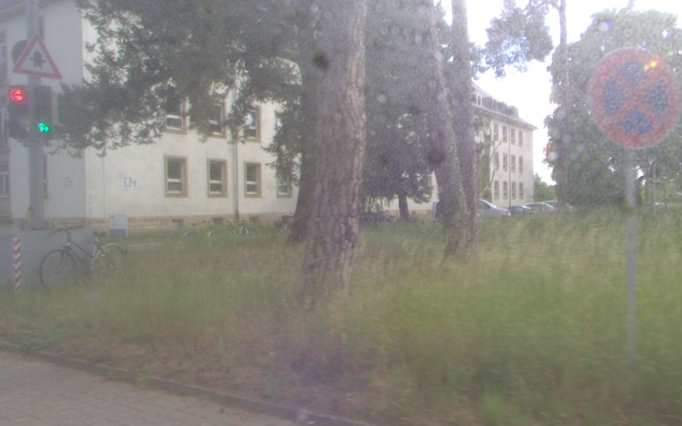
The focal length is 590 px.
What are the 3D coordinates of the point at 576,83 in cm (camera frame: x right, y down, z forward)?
(1958, -1030, 4702)

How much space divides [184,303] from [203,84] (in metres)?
4.05

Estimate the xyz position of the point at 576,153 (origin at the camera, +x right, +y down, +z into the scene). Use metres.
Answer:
(17.82, -4.32, 42.90)

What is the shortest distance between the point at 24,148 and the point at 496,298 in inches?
1358

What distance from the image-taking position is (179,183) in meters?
35.3

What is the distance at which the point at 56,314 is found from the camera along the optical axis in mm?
7257

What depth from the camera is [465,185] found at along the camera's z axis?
11.6 meters

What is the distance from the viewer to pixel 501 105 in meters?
75.7

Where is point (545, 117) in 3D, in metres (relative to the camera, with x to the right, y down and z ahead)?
(16.44, -7.34, 45.78)

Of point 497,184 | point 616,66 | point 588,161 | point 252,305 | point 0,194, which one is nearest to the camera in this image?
point 616,66

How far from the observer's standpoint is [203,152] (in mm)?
35379

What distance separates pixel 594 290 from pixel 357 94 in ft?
10.2

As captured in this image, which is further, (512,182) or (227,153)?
(512,182)

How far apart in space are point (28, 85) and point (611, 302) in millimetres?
35129

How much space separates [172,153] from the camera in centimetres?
3358

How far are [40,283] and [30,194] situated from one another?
85.3 feet

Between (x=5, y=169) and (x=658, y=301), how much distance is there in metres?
37.8

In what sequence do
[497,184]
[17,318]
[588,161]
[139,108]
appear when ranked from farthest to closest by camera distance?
1. [497,184]
2. [588,161]
3. [139,108]
4. [17,318]

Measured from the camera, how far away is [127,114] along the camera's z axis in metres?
15.3

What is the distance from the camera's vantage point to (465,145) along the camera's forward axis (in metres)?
11.6

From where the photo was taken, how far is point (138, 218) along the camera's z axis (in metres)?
31.9

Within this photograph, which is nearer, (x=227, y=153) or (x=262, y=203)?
(x=227, y=153)

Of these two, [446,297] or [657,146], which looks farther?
[446,297]
